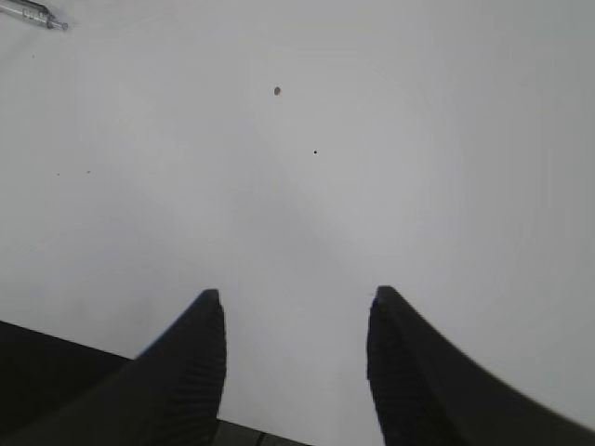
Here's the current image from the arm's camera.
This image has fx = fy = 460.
How long is a straight line from the fingertips to the grey pen? Measure in centimeters. -> 34.2
